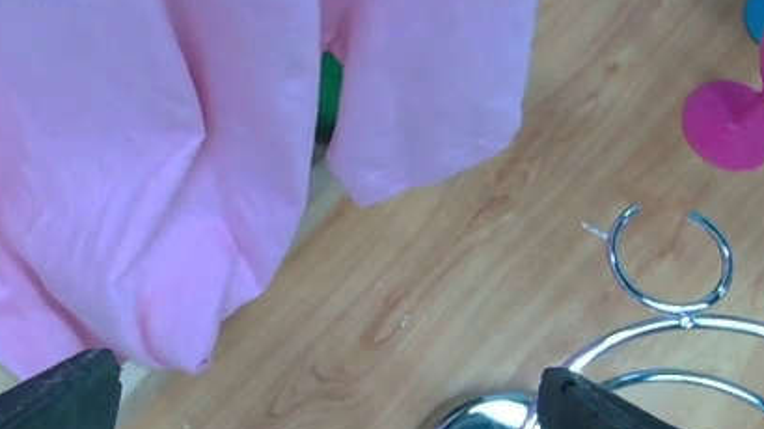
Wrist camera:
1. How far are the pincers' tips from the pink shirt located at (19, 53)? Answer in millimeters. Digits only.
268
